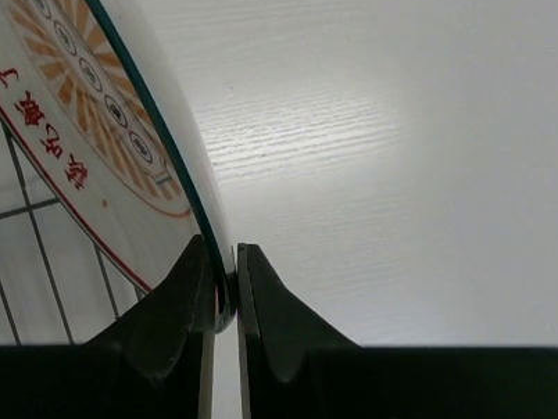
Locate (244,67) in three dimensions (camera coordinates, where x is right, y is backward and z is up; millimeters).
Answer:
(-22, -350, 93)

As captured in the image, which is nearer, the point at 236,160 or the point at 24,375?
the point at 24,375

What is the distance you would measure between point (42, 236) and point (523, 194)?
33.4cm

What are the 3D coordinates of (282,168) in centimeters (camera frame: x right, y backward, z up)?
(0.2, -36.4, 2.8)

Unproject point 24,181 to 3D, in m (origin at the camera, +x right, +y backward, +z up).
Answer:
(-0.157, -0.324, 0.017)

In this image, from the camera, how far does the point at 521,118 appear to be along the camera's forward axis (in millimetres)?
401

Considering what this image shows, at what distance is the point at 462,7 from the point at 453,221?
0.149 metres

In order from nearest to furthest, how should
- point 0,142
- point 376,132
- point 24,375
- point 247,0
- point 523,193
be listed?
1. point 24,375
2. point 0,142
3. point 247,0
4. point 376,132
5. point 523,193

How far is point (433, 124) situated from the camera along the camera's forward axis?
0.385m

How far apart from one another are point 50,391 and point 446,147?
38.3 cm

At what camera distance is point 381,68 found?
372 millimetres

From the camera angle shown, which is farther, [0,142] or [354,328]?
[354,328]

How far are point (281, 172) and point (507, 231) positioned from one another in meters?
0.173

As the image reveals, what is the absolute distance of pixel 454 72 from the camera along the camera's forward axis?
385mm

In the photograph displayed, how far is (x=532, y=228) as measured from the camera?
41.3cm

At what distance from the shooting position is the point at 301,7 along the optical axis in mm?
355

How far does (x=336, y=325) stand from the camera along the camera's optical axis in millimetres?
385

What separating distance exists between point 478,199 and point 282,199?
0.468 feet

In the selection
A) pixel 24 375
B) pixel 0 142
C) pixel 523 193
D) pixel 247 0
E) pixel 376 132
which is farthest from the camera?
pixel 523 193

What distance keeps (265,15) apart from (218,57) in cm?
4.2

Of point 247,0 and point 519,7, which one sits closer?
point 247,0

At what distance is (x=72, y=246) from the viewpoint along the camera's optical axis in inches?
13.25

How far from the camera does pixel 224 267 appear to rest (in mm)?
134
